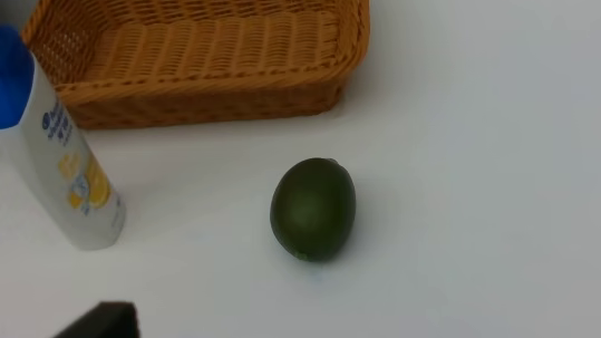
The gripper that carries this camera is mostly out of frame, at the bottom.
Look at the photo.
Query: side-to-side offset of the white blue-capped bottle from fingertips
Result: left: 177 millimeters
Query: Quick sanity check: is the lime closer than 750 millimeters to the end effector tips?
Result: yes
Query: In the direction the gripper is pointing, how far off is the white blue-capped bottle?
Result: 293 millimeters
